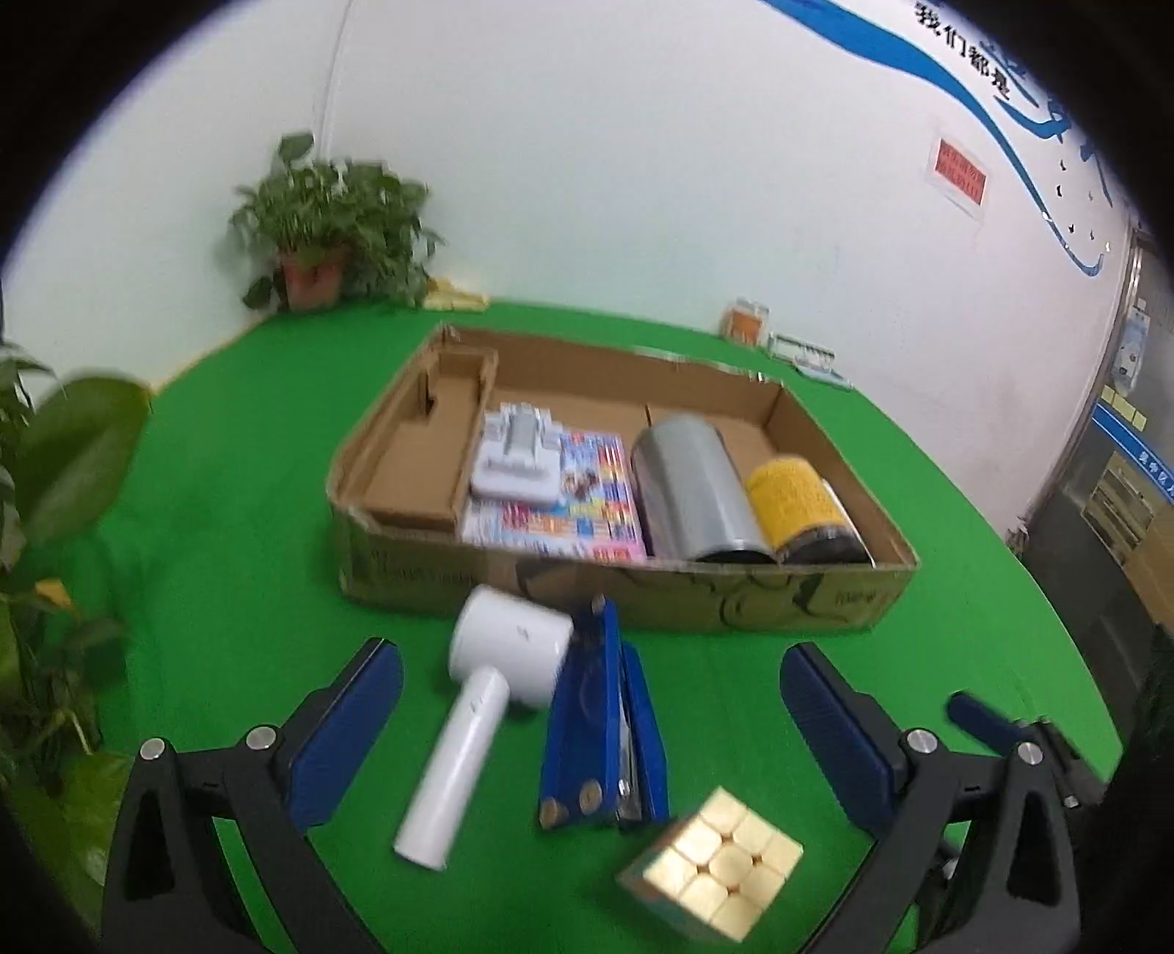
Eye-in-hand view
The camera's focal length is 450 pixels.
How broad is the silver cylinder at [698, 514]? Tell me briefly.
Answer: The silver cylinder at [698, 514] measures 7.4 cm across.
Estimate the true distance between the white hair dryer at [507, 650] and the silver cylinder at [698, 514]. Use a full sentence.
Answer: From the white hair dryer at [507, 650] to the silver cylinder at [698, 514] it is 14.5 cm.
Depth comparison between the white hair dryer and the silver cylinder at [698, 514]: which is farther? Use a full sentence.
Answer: Given the white hair dryer and the silver cylinder at [698, 514], the farther one from the lens is the silver cylinder.
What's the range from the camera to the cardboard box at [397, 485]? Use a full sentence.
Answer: Seen from the camera, the cardboard box at [397, 485] lies at a depth of 29.2 cm.
